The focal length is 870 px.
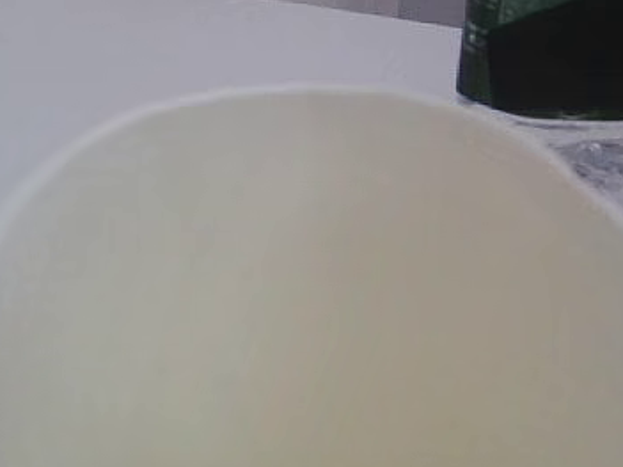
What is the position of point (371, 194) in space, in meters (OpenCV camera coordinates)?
(0.008, -0.005, 0.114)

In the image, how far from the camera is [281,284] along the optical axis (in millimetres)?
121

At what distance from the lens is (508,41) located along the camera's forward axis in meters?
0.263

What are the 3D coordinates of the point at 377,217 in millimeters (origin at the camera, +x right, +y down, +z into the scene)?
(9, -2, 116)

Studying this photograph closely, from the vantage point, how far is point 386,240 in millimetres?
117

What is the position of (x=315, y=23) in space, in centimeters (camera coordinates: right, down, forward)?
(0.2, -13.6, 57.8)

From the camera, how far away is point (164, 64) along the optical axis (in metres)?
0.483

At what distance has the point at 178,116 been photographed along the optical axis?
0.103m

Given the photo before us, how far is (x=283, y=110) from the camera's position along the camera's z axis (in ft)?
0.354

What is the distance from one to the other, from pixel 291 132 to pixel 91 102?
1.096 ft

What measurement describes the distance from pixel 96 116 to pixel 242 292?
0.309m

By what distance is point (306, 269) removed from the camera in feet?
0.394

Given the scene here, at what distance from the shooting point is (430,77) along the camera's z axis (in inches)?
19.90

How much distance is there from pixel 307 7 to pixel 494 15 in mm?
361

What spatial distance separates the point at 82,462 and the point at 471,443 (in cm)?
5.4

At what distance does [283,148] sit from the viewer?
11.0 centimetres

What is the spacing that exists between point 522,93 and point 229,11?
0.359 m
